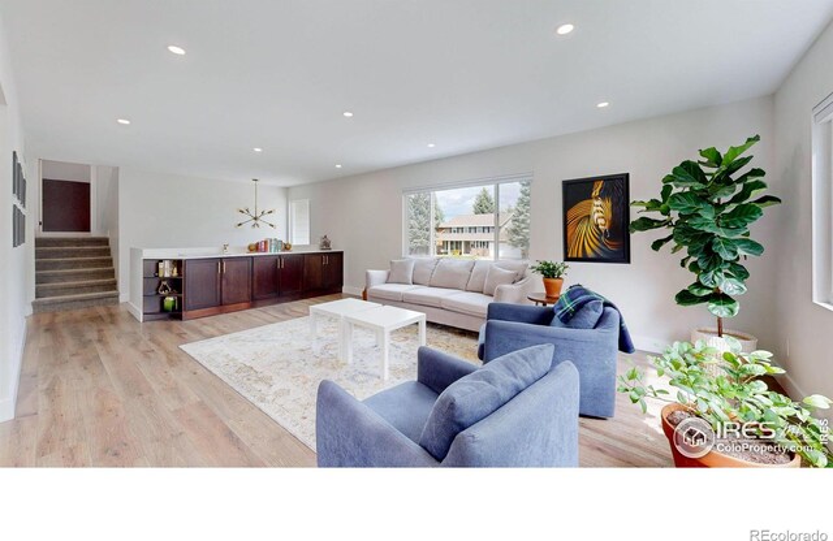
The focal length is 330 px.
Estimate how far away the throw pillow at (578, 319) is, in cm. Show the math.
Opposite edges: (551, 326), (604, 306)
Real size ≈ 37.5 cm
Size in pixels = √((604 - 551)² + (326 - 306)²) = 57 px
Distance from the camera = focal length · real size / size in pixels = 330 · 37.5 / 57 = 217.1 cm
